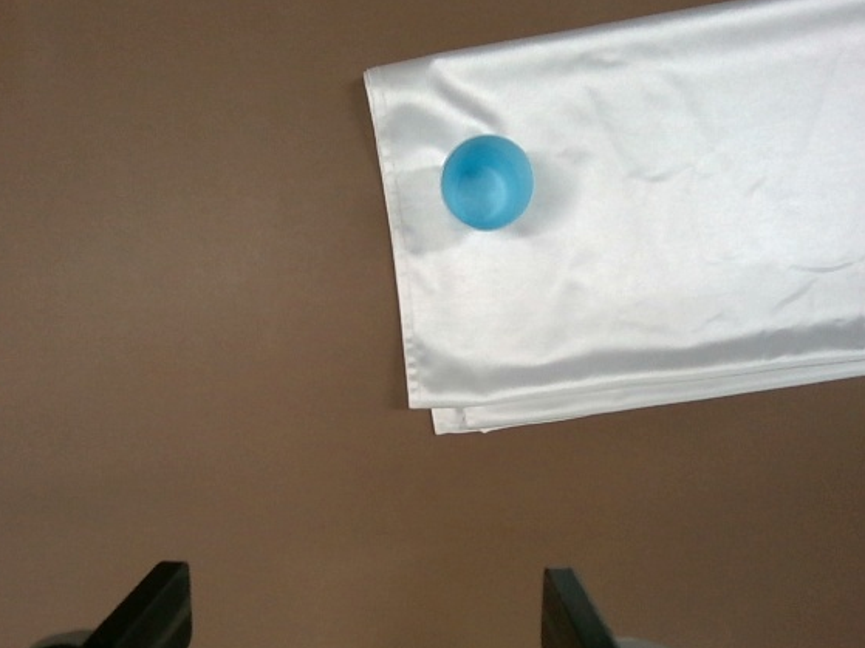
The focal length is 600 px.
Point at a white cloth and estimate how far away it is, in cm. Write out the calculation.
Location: (701, 246)
Edges: (626, 22), (681, 400)
Apparent size = √((681 - 626)² + (400 - 22)²) = 382 px
Physical size ≈ 35.2 cm
Distance = focal length × physical size / apparent size = 600 × 35.2 / 382 = 55.3 cm
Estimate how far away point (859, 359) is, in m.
0.57
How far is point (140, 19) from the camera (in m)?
0.55
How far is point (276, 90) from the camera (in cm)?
55.7
